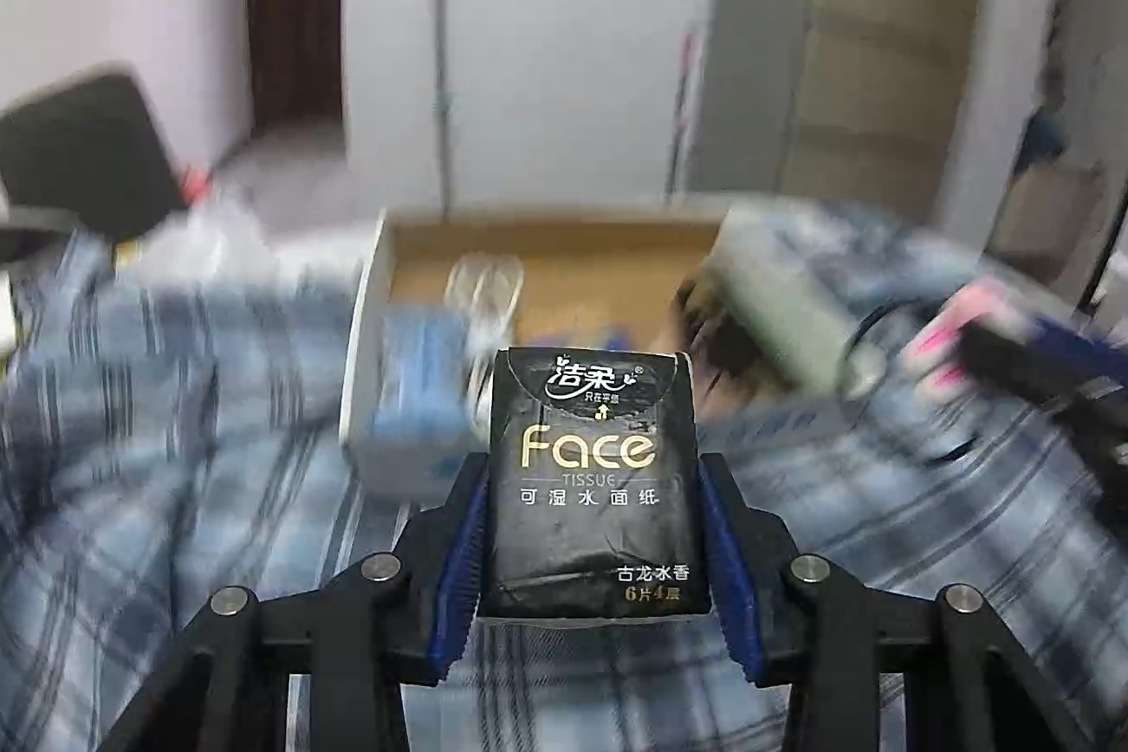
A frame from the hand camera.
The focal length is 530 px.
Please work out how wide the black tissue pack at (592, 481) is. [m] 0.044
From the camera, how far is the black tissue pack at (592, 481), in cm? 10.7
